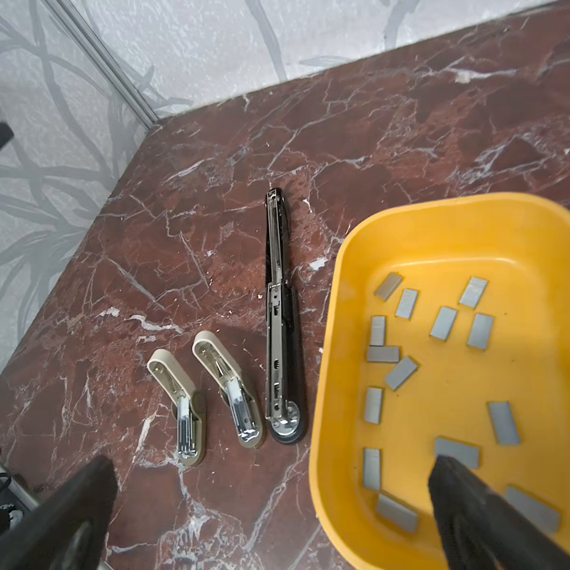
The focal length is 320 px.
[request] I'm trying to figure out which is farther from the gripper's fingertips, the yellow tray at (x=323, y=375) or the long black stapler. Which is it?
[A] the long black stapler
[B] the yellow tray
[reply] [A]
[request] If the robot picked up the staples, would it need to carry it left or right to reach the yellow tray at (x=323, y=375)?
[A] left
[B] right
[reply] [A]
